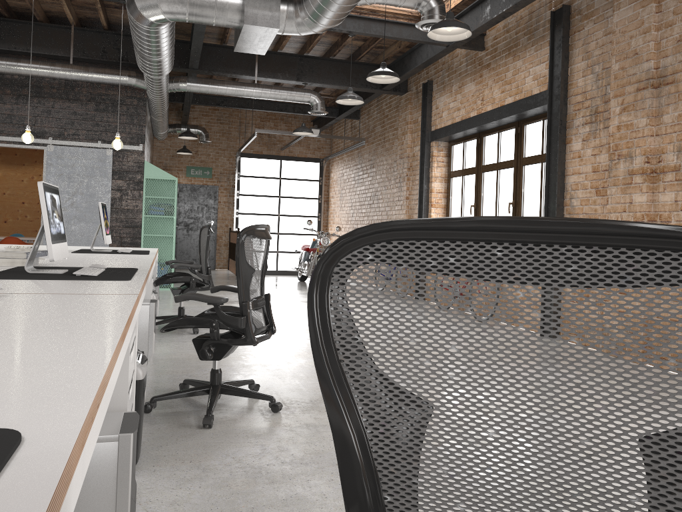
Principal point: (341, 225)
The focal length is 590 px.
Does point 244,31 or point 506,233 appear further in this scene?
point 244,31

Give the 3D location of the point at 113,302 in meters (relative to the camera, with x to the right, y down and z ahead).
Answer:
(-0.83, 0.28, 2.15)

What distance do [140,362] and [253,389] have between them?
1.30m

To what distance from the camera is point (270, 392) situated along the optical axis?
3829mm

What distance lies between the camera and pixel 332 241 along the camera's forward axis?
1504 cm

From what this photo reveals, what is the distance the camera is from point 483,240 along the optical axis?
0.78 m

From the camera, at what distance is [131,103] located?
9478mm

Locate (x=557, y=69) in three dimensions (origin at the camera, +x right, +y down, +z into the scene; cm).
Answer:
(234, -170, 638)

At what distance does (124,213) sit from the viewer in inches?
372

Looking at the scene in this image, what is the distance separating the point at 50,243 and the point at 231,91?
667 centimetres

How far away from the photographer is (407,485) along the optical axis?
779 millimetres

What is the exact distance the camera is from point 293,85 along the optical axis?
42.4 ft

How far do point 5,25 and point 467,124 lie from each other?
696 centimetres

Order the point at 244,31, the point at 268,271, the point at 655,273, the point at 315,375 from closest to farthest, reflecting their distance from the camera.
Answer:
the point at 655,273 < the point at 315,375 < the point at 244,31 < the point at 268,271

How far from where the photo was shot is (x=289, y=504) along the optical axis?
89.6 inches

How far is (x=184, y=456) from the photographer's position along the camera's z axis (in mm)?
2711

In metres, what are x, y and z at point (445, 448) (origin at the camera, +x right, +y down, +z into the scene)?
(0.13, 0.28, 0.76)

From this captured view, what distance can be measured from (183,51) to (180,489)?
8316 millimetres

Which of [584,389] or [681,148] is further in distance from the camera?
[681,148]

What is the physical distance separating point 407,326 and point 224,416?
9.12 ft

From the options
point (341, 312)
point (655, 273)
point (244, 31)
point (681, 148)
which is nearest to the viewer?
point (655, 273)

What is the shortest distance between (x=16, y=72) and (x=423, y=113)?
6.16 meters

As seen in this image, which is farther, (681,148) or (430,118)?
(430,118)
